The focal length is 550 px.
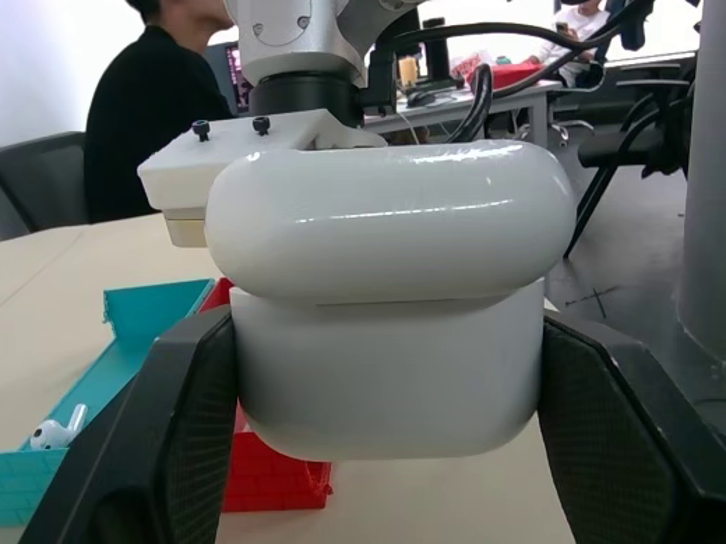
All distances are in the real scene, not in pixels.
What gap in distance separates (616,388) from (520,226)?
0.078 ft

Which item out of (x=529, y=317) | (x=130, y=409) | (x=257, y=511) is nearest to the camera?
(x=130, y=409)

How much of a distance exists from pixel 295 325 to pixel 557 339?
41 mm

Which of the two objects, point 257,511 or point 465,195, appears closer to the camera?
point 465,195

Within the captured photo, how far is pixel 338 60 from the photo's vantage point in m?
0.242

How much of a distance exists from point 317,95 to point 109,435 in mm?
208

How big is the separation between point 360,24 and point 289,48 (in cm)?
3.4

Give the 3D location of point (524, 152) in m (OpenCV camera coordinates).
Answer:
(0.022, -0.017, 0.078)

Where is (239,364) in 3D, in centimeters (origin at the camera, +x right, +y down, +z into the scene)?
(-2.0, 1.5, 8.9)

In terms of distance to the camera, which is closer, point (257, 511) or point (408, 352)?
point (408, 352)

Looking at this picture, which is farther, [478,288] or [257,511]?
[257,511]

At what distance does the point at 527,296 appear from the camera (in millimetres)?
84

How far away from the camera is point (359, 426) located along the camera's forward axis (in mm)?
86

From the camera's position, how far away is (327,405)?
0.283ft

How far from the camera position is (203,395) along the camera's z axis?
73mm

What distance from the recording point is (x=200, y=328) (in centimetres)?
8.3

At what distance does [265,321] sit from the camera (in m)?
0.084

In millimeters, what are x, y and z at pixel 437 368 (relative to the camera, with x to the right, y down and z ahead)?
(11, 15, 83)

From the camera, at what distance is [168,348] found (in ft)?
0.251

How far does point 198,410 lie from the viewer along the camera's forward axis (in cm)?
7.1

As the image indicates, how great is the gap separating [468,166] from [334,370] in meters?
0.036

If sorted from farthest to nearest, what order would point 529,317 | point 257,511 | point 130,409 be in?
point 257,511, point 529,317, point 130,409

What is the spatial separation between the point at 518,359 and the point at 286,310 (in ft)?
0.119
